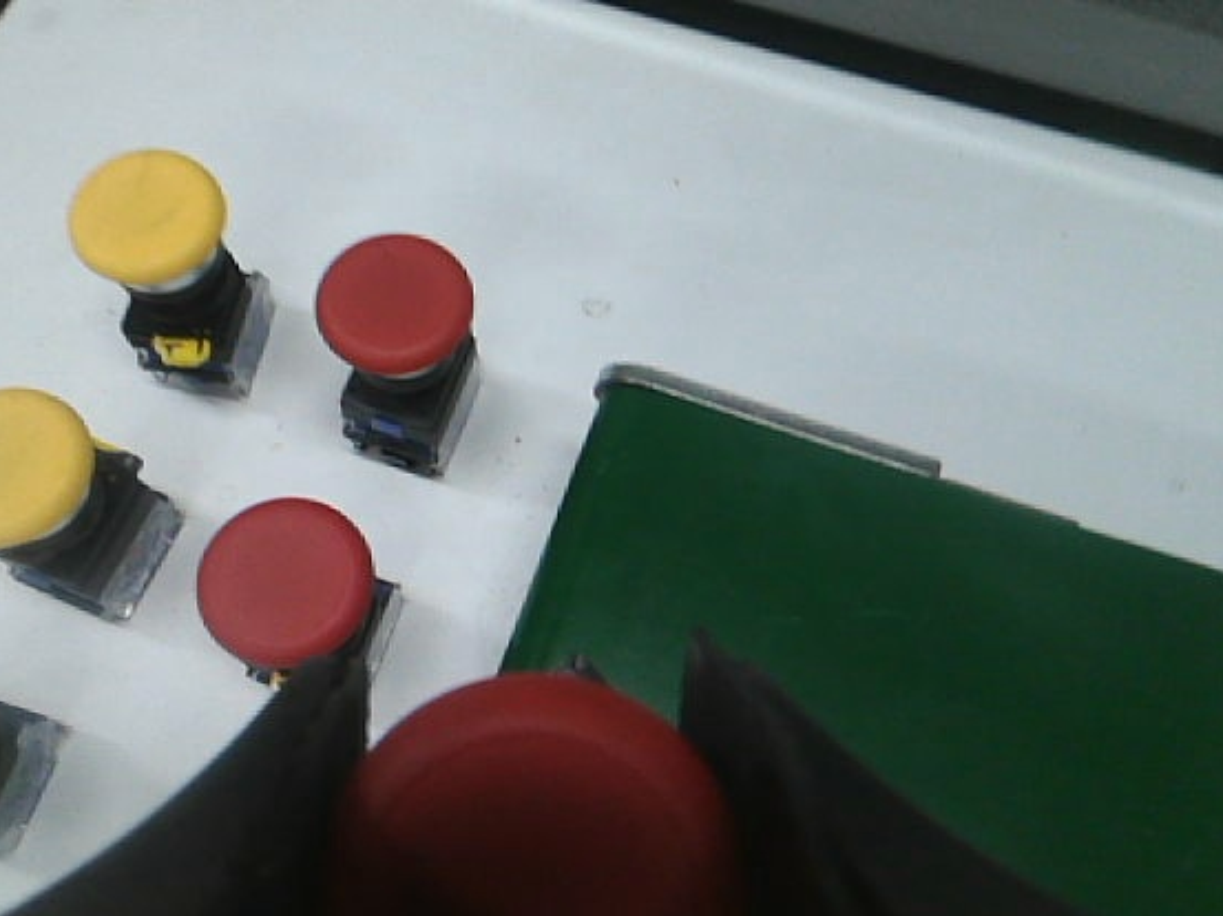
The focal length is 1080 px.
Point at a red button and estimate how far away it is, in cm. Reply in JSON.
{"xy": [536, 852], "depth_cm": 9.5}
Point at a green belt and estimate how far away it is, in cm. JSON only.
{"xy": [921, 640], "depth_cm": 23.7}
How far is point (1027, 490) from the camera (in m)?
0.319
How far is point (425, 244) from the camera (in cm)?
26.2
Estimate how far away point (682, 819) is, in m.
0.096
